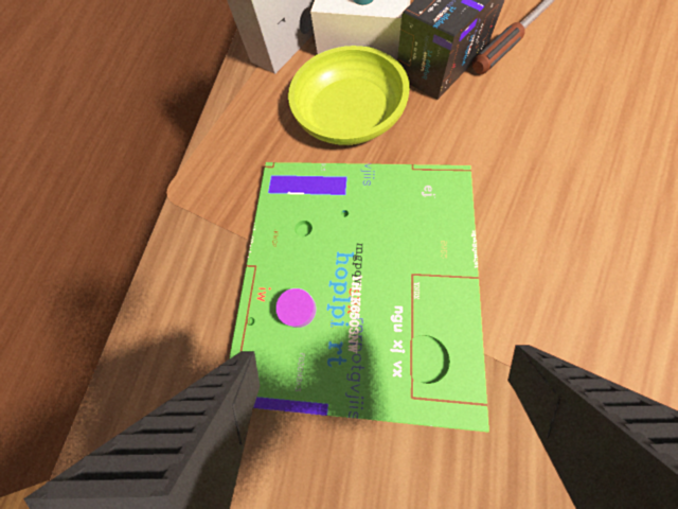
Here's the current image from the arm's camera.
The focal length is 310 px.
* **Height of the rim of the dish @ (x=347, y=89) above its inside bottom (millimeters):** 19
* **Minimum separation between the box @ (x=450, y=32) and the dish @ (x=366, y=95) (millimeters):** 4
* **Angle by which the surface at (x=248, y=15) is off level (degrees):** 90
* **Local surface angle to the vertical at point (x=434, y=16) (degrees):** 90
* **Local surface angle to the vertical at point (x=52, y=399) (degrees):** 0
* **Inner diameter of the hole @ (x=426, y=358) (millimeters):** 29
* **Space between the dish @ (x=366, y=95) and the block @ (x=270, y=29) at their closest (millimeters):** 36
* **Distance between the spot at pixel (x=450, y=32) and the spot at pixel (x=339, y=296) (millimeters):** 204
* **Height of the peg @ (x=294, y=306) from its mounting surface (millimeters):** 11
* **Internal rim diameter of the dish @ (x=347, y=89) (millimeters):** 91
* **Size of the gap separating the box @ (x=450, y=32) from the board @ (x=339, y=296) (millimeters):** 72
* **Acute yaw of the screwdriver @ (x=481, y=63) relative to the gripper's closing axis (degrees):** 44
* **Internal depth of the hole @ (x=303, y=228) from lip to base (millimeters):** 7
